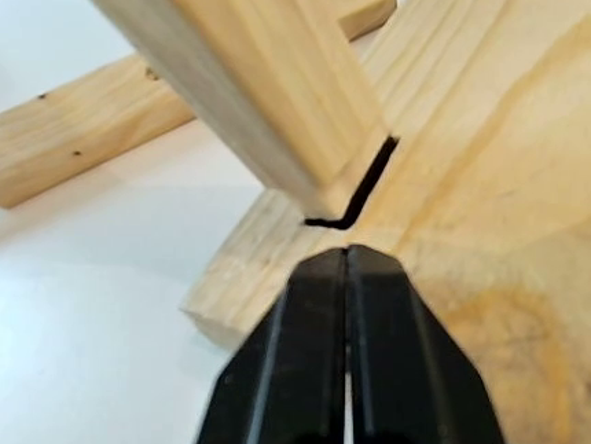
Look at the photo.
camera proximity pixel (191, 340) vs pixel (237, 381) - pixel (237, 381)
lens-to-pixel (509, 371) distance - 8 cm
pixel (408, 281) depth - 7 cm
